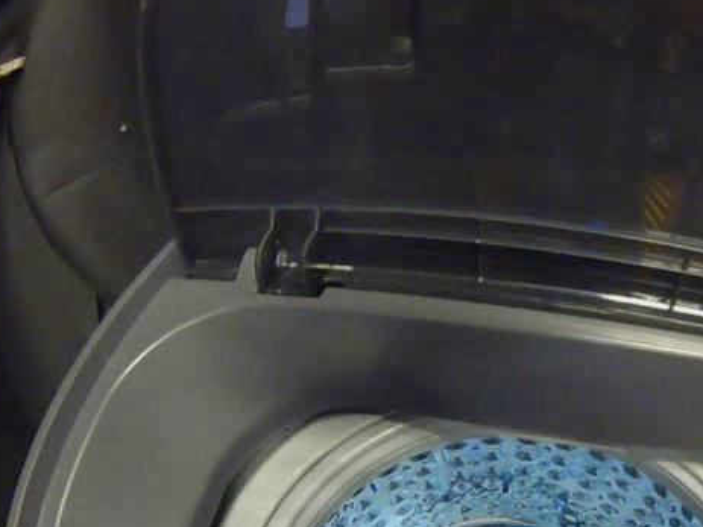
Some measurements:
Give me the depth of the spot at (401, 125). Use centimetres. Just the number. 21.0
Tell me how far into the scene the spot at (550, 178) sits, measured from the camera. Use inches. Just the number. 7.5
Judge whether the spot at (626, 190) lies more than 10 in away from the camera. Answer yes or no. no
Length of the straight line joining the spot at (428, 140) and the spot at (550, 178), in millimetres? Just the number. 56
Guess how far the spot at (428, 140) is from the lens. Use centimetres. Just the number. 20.9
